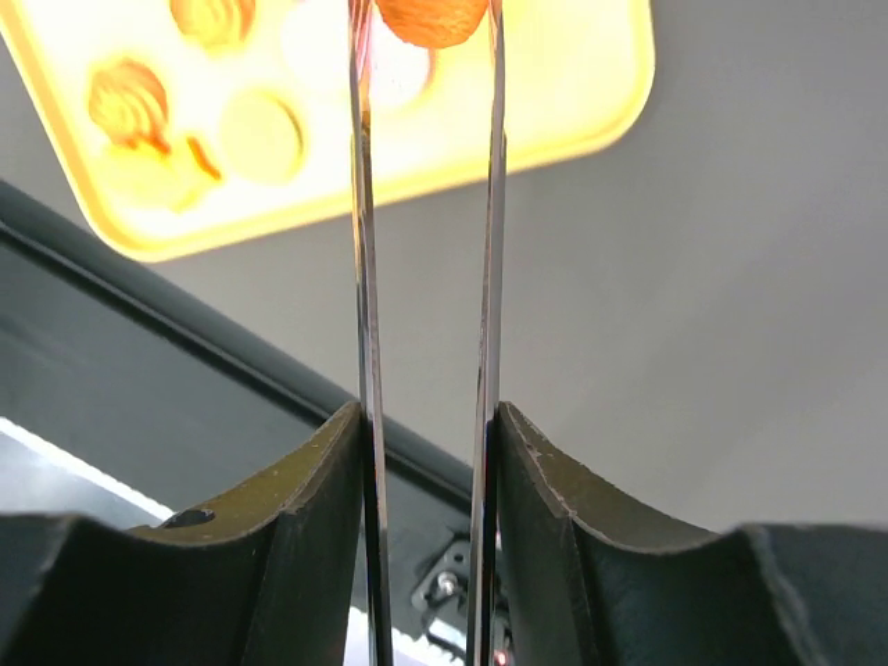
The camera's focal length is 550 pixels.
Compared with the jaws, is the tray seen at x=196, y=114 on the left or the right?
Left!

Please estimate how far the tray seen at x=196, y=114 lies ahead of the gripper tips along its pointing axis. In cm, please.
19.4 cm more.

